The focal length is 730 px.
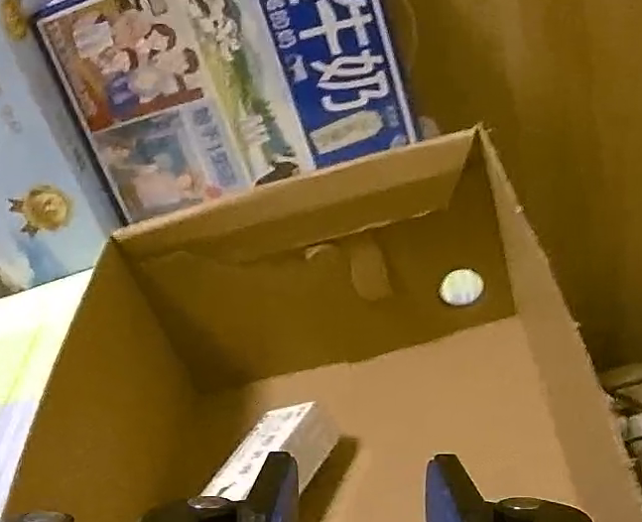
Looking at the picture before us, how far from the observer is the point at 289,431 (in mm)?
371

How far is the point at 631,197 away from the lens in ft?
2.54

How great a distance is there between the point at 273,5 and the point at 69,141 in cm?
20.5

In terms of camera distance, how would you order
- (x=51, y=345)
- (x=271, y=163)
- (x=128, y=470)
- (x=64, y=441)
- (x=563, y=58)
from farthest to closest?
(x=563, y=58) → (x=271, y=163) → (x=51, y=345) → (x=128, y=470) → (x=64, y=441)

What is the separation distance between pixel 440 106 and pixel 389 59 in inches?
5.88

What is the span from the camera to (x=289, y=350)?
44.7 cm

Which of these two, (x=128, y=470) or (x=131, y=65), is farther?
(x=131, y=65)

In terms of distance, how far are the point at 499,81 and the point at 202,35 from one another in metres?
0.30

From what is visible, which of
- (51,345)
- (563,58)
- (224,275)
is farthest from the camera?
(563,58)

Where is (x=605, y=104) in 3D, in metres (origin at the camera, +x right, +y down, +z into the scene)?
(0.290, -0.163, 0.713)

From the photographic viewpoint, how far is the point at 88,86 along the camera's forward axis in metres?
0.60

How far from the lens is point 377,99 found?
594mm

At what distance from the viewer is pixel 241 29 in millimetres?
564

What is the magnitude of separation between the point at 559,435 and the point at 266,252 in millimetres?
183

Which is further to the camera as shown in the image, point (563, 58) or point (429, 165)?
point (563, 58)

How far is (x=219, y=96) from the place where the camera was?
599 mm

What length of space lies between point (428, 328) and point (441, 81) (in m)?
0.33

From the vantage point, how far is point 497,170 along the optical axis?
337 millimetres

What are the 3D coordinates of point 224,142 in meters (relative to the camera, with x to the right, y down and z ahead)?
(-0.082, -0.101, 0.623)

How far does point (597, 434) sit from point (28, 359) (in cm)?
47.6

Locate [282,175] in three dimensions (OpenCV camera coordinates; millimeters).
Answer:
(-33, -74, 637)

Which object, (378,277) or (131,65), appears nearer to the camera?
(378,277)

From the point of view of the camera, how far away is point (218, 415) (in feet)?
1.46
